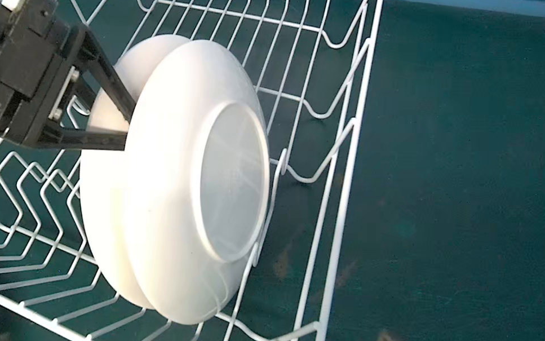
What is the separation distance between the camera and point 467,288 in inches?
14.96

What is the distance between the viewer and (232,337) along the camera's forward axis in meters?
0.336

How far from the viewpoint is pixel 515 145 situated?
45.4 centimetres

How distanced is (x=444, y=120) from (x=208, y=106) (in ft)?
0.999

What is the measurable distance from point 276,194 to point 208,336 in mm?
143

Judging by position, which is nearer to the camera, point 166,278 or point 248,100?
point 166,278

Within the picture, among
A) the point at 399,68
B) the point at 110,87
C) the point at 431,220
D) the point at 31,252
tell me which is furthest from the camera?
the point at 399,68

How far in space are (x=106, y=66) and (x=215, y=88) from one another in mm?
85

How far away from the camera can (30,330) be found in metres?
0.314

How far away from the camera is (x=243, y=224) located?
0.989 ft

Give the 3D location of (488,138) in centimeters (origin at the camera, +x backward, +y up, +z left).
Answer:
(-45.6, 3.4, -21.6)

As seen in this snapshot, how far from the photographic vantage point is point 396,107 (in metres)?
0.465

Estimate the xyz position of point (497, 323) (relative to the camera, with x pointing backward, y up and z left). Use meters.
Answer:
(-0.369, -0.114, -0.174)

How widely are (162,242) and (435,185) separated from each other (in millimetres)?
298

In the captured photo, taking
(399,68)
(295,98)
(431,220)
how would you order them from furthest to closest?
(399,68) → (295,98) → (431,220)

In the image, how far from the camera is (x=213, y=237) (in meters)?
0.262

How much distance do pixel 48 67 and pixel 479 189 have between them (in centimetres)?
40.4

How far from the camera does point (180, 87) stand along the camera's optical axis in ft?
0.782

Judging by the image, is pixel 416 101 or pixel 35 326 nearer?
pixel 35 326

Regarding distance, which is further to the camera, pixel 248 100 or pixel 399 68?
pixel 399 68

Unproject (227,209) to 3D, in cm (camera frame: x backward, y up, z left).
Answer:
(-27.7, -2.6, 3.4)

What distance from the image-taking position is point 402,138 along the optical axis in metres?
0.447

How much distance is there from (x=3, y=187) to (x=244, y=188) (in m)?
0.284
